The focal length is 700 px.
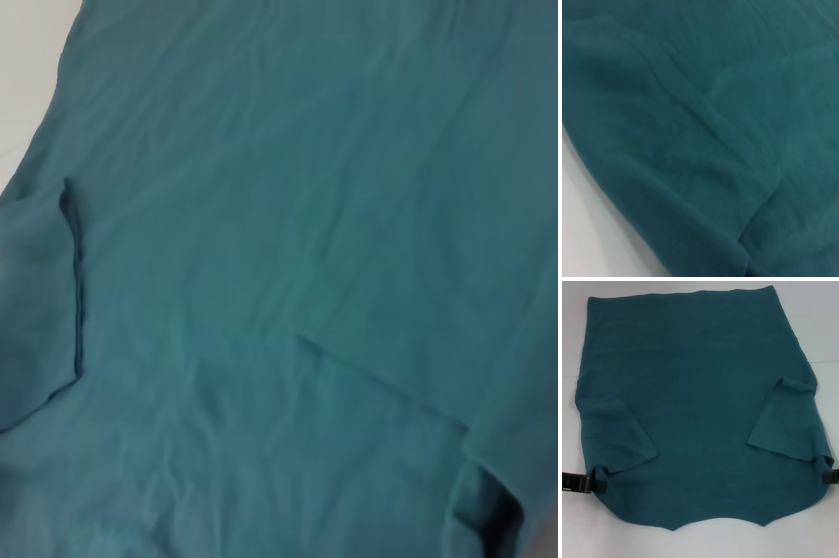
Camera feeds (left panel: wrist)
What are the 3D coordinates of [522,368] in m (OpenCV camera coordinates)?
(0.080, 0.030, 0.231)

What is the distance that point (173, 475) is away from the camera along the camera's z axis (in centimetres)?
32.2

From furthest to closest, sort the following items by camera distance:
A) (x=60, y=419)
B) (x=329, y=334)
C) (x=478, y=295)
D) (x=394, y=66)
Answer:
(x=60, y=419)
(x=394, y=66)
(x=329, y=334)
(x=478, y=295)

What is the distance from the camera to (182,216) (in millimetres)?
411

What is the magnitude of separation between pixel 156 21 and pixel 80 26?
0.147 meters

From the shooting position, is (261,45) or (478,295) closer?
(478,295)

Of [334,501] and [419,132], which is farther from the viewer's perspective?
[419,132]

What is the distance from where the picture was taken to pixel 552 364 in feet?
0.739

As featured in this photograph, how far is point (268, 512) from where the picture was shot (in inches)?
10.87

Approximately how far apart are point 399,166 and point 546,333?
0.107 meters

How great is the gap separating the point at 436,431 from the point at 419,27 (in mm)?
196

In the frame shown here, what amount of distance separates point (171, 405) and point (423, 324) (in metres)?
0.141

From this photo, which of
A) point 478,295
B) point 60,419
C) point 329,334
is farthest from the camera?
point 60,419

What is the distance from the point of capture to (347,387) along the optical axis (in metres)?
0.274

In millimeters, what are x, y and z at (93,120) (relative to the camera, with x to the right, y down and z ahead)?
(-145, -124, 559)

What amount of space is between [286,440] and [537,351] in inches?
4.20

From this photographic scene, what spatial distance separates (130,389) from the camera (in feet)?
1.222

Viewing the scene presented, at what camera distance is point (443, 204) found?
0.918 feet

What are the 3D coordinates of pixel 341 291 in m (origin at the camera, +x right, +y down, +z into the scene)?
(0.026, 0.005, 0.298)

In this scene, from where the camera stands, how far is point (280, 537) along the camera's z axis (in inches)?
10.52

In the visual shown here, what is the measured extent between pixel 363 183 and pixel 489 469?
14.2 centimetres

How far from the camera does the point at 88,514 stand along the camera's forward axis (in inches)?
13.89

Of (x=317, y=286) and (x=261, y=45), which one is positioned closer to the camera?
(x=317, y=286)
